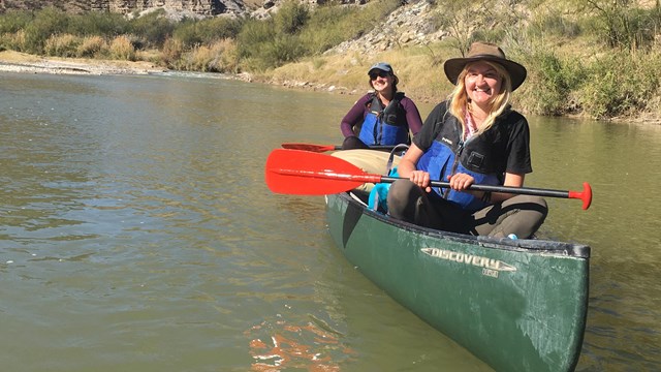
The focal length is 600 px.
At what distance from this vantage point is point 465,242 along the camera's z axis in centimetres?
274

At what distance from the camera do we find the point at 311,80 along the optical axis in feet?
98.2

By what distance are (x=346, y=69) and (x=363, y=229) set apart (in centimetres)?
2625

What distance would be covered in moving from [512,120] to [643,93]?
14.3 m

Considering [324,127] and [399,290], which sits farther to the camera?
[324,127]

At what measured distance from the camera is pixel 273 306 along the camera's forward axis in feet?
11.6

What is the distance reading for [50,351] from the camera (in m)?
2.87

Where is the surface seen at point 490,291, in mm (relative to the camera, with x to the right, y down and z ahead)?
(704, 467, 2660)

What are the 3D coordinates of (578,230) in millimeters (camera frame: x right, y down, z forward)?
(2239, 405, 5438)

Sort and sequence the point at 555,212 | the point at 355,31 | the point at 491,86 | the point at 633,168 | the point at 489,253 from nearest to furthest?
the point at 489,253 < the point at 491,86 < the point at 555,212 < the point at 633,168 < the point at 355,31

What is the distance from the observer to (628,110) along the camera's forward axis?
1581 centimetres

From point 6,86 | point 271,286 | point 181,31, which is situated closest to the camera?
point 271,286

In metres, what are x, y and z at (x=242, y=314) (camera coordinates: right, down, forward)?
(-0.50, 0.73, 3.40)

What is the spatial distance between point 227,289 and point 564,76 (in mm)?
14907

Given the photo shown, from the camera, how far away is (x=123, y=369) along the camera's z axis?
2.75 m

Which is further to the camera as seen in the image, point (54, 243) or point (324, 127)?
point (324, 127)

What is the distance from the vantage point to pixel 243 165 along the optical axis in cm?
774

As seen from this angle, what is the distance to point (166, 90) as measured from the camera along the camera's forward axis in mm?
21172

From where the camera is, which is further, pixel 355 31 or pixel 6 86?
pixel 355 31

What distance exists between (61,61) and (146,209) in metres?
34.8

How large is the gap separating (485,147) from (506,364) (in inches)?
46.8

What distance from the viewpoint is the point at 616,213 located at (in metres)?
6.11

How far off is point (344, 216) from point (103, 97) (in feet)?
44.0
